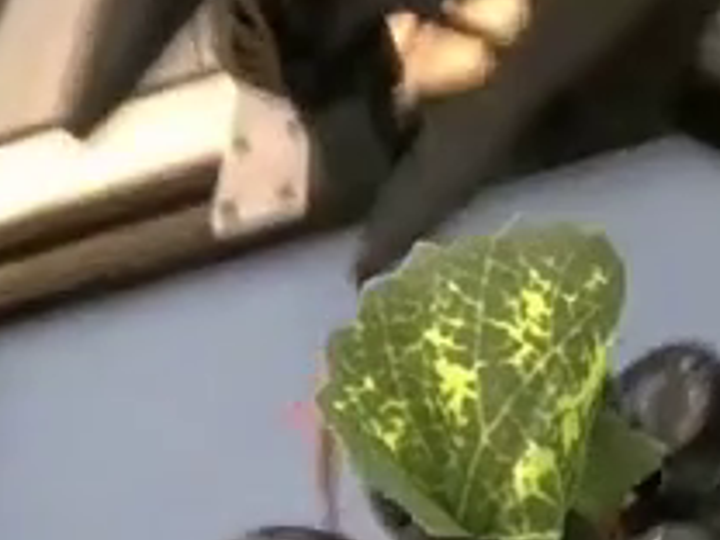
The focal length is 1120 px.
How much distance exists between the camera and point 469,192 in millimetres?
197

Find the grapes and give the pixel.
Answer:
(680, 482)

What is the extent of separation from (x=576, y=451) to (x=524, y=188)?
43.7cm

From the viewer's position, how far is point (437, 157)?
19.2cm

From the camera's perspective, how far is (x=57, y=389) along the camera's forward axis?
0.543 meters

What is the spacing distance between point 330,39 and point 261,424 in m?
0.172

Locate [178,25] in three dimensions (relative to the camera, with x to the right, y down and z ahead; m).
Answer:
(-0.031, -0.042, 0.200)

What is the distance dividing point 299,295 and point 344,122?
0.274 feet

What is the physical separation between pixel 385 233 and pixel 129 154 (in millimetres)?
496

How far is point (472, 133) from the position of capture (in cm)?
19.4

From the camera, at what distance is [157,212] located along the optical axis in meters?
0.605

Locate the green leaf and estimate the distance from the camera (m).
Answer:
[479,413], 0.090 m

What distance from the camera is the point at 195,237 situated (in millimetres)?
569

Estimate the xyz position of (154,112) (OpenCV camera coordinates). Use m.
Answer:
(-0.124, -0.094, 0.694)

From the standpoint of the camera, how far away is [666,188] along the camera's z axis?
0.490 meters

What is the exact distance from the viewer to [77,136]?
19.6cm
